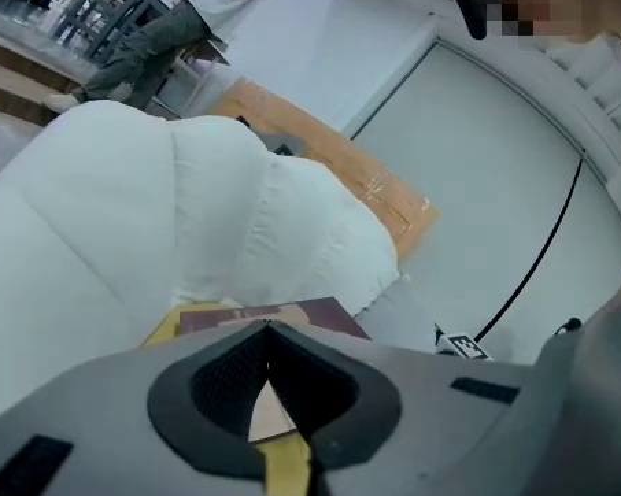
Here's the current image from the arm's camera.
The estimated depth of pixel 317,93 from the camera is 140 centimeters.
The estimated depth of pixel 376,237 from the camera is 52 centimeters.
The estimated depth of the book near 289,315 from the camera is 28 centimeters.
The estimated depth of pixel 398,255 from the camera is 124 centimeters.
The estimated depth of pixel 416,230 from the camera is 122 centimeters.
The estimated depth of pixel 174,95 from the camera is 158 centimeters.
